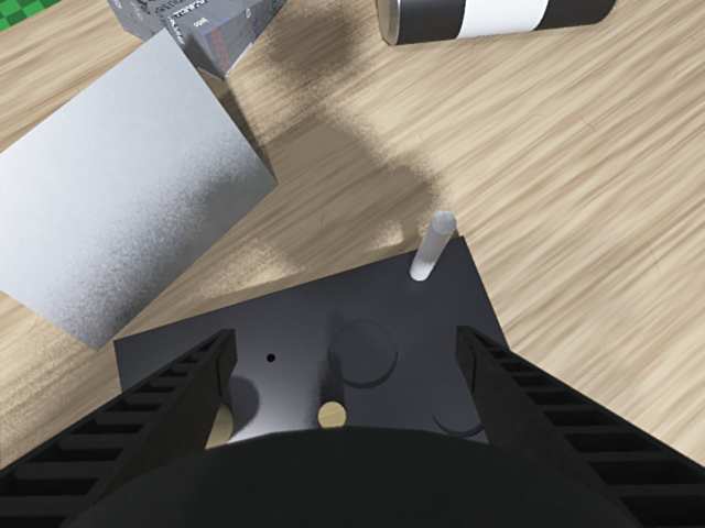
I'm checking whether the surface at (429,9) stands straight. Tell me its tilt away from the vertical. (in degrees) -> 26
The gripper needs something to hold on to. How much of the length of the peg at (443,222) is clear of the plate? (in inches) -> 2.6
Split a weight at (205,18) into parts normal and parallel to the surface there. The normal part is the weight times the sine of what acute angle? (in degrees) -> 69
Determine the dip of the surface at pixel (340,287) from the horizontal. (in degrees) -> 0
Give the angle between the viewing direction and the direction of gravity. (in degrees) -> 17
